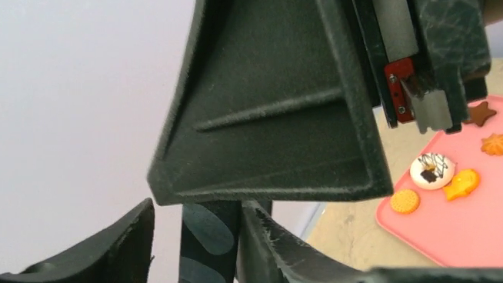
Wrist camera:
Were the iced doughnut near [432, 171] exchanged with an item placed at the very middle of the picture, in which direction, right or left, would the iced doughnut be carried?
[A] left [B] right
A
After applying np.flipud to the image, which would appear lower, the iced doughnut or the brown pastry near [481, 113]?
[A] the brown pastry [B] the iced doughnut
A
